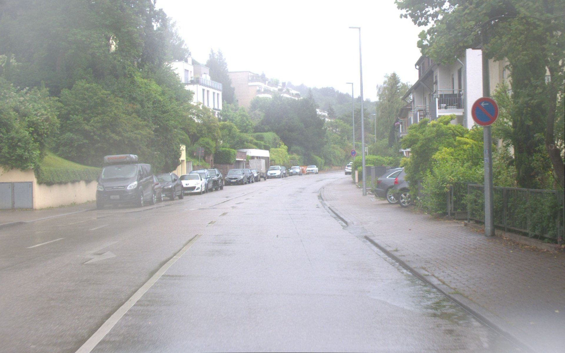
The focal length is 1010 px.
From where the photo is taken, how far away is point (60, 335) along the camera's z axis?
9265mm

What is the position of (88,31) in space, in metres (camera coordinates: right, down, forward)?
(-11.16, -8.19, 58.65)

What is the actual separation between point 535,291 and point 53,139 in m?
37.2

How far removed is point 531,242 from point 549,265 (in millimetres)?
3869

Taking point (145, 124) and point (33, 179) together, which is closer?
point (33, 179)

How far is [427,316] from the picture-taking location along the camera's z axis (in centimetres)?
1036

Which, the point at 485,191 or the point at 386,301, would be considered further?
the point at 485,191

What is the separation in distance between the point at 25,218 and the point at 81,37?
25580mm

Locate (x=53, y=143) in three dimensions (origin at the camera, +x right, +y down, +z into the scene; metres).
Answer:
(-10.54, -1.37, 46.78)

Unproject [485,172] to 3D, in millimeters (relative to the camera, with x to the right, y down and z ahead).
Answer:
(4836, -19, 23794)

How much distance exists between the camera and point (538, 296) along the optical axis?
454 inches

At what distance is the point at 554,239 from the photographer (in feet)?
59.3

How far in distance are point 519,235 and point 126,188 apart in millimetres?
26068

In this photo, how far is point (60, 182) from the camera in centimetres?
4371

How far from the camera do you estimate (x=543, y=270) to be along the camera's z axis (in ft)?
46.2

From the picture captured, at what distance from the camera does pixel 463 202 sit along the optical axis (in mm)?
26746

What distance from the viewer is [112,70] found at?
2573 inches

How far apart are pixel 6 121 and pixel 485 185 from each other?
78.2 ft

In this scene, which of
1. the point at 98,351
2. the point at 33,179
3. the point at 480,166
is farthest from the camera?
the point at 33,179

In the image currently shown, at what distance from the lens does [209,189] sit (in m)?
65.6

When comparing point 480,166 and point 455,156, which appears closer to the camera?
point 480,166

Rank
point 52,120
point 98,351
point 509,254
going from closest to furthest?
point 98,351 → point 509,254 → point 52,120

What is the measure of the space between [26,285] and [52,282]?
392mm
